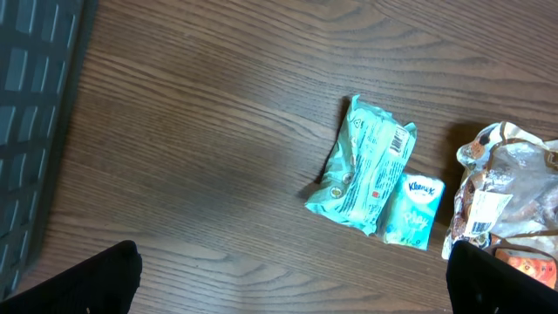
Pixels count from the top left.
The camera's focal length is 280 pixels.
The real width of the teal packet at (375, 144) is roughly 0.069 m.
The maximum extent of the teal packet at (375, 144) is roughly 0.120 m.
